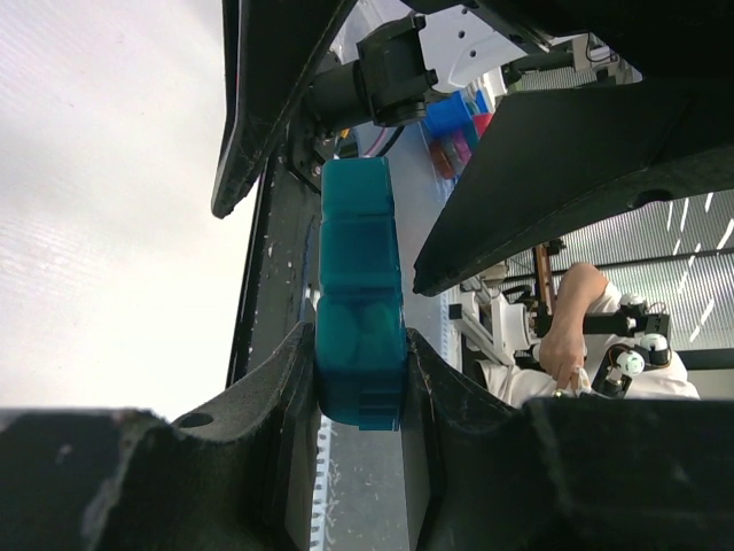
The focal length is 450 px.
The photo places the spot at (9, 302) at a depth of 211 mm.
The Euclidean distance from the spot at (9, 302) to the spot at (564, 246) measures 4073 mm.
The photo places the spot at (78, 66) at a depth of 258 mm.
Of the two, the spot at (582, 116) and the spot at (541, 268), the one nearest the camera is the spot at (582, 116).
